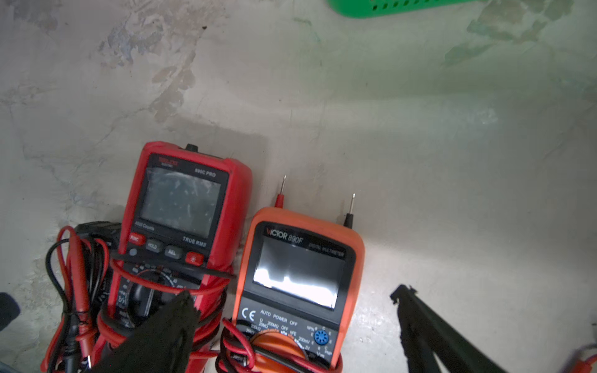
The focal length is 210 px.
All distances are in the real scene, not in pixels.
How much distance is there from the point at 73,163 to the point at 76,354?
175 mm

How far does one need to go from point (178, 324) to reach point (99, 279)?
5.93 inches

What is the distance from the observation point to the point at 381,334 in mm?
171

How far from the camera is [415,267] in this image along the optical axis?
6.64 inches

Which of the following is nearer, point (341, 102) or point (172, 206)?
point (172, 206)

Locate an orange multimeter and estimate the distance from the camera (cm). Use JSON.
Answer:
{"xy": [300, 268], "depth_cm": 14.1}

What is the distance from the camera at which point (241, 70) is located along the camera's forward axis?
0.669 feet

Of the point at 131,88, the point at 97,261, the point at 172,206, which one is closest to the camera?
the point at 172,206

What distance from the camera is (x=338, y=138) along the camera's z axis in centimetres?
18.4

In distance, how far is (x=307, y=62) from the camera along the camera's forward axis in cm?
19.2

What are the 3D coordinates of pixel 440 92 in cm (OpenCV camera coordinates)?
(12.0, -7.1, 17.2)

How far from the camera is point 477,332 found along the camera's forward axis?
6.26 inches

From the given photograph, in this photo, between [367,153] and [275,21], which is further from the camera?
[275,21]

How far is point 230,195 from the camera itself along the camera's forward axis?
14.8 centimetres

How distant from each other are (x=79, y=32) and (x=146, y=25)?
3.31 inches

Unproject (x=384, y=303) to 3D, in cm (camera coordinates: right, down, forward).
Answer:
(7.4, 9.0, 17.1)

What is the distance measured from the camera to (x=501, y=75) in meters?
0.164

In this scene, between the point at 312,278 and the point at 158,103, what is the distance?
0.221 m
